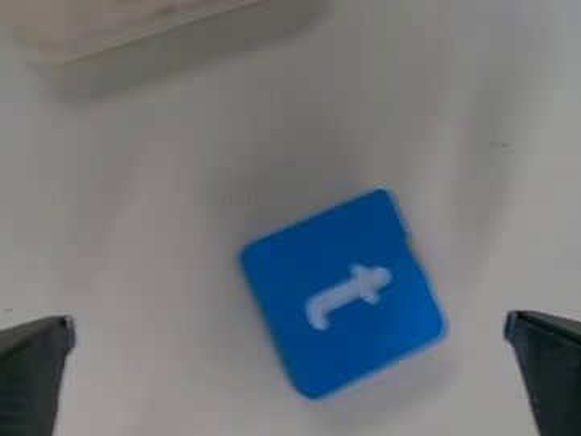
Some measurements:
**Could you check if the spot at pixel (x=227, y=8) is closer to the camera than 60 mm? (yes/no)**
no

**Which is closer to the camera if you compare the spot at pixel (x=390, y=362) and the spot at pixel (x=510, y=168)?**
The spot at pixel (x=390, y=362) sits closer.

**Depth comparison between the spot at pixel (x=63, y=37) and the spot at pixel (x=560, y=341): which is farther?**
It's the spot at pixel (x=63, y=37).

